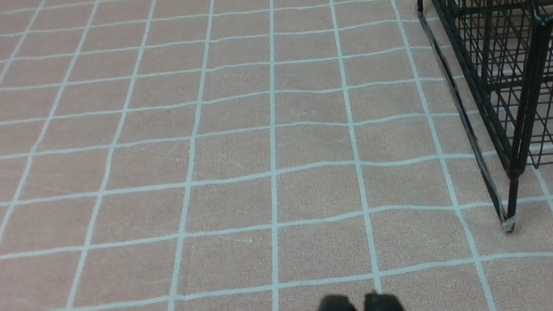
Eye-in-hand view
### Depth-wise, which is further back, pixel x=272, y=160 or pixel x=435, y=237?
pixel x=272, y=160

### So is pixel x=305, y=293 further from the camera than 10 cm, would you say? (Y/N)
Y.

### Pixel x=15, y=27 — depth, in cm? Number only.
53.3

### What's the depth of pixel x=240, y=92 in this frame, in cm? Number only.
42.7

